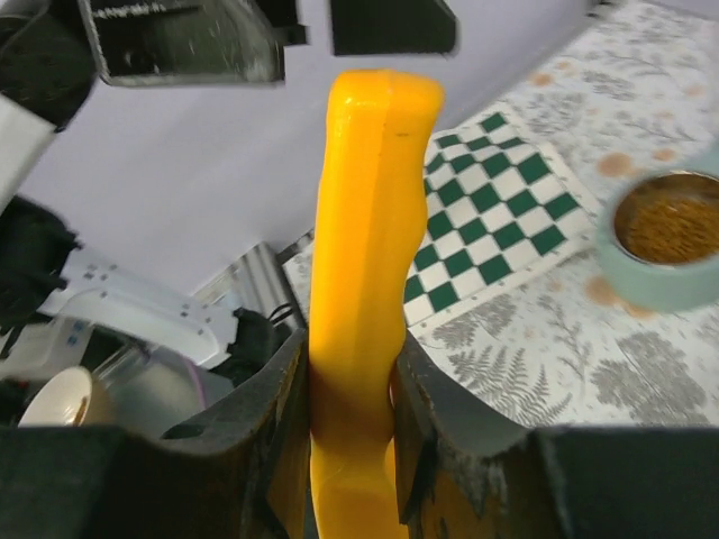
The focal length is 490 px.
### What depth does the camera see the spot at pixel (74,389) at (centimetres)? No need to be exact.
82

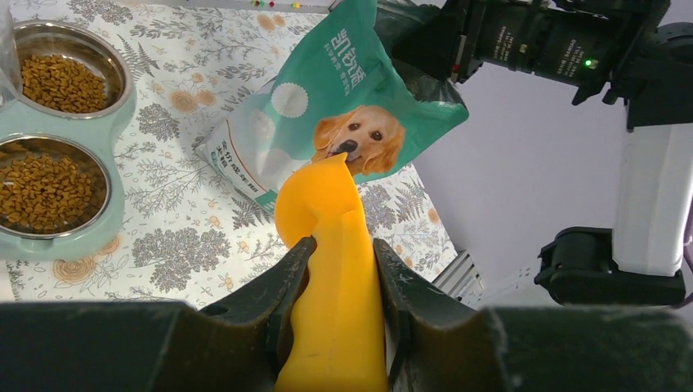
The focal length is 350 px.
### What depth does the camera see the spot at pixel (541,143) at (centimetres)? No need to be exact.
75

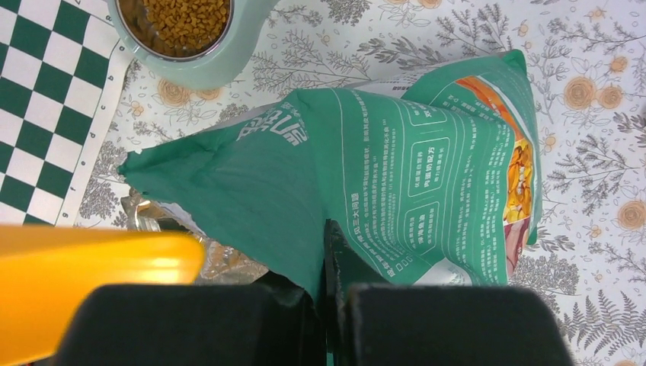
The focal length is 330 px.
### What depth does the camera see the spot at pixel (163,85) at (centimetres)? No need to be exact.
39

